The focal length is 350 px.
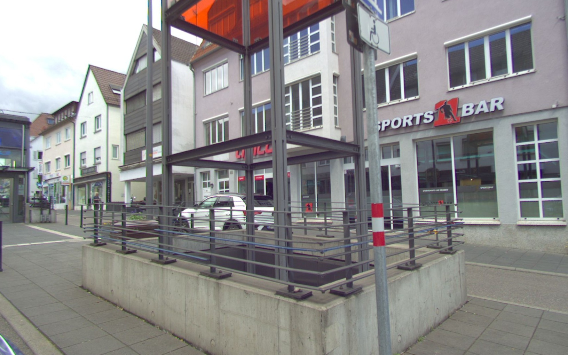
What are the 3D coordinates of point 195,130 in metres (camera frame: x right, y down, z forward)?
(-5.38, -2.77, 21.14)

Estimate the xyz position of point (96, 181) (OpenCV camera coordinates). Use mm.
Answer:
(-16616, 322, 30986)

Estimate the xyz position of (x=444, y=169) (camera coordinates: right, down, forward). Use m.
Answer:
(13.09, -0.63, 28.18)

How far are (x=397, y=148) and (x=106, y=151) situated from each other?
25552 mm

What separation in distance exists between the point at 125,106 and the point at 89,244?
2166 cm

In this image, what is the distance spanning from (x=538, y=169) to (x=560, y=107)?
1719 mm

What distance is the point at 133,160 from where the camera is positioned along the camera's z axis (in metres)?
26.8

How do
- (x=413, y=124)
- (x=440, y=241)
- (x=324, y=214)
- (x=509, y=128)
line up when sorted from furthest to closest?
1. (x=324, y=214)
2. (x=413, y=124)
3. (x=440, y=241)
4. (x=509, y=128)

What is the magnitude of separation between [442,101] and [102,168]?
2879 cm

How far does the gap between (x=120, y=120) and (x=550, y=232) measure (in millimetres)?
31818

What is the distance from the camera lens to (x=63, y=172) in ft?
123

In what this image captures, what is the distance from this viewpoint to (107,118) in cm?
3057

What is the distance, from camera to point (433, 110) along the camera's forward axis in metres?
11.5

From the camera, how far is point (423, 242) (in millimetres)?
10740

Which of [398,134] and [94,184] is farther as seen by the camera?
[94,184]

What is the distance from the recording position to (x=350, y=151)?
16.3 feet

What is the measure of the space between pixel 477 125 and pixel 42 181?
156ft

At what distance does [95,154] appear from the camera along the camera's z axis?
105ft

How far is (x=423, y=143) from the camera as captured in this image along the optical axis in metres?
13.8

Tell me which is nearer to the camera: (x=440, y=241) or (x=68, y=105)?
(x=440, y=241)

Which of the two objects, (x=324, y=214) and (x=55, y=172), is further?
(x=55, y=172)

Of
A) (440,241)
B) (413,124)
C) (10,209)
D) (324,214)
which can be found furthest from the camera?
(10,209)

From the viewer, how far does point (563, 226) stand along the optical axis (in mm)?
9173
